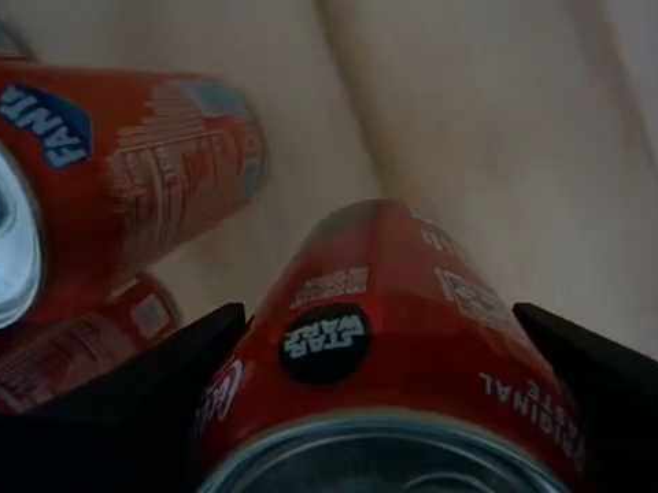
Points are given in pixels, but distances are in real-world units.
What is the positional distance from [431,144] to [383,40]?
0.056 metres

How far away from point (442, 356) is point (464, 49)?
0.634 feet

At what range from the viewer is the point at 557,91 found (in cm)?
20.9

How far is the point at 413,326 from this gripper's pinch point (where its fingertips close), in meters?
0.047

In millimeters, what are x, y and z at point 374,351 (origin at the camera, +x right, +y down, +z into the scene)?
(6, 14, 60)

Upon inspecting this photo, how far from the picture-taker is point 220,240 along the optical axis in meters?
0.222

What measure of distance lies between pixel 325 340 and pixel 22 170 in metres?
0.075

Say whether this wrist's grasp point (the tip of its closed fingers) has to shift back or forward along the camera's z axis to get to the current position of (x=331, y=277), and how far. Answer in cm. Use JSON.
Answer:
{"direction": "back", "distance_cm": 2.7}

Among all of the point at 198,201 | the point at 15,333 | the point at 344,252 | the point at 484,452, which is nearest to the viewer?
the point at 484,452

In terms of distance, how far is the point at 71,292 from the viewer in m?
0.106

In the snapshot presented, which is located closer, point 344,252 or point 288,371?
point 288,371

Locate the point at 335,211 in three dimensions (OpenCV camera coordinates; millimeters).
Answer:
(3, -15, 193)

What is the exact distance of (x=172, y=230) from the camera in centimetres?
13.1

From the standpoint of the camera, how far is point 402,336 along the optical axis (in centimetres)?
6.2

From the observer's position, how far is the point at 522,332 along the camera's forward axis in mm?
77

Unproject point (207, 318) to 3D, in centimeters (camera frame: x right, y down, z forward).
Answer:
(-2.6, 1.5, 9.5)

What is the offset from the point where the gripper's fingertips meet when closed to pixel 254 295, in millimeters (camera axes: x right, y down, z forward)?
(-50, 5, 120)

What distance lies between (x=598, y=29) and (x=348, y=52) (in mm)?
115

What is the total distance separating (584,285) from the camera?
0.781 ft

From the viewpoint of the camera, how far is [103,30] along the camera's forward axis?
0.202 meters

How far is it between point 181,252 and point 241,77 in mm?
93

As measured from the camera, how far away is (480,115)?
0.220m

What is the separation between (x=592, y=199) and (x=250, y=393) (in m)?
0.220

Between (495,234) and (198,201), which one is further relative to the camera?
(495,234)

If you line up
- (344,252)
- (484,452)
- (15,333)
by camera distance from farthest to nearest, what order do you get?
1. (15,333)
2. (344,252)
3. (484,452)

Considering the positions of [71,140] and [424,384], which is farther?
[71,140]

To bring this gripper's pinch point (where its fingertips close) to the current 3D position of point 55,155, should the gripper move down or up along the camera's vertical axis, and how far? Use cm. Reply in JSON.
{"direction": "up", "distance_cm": 4.0}
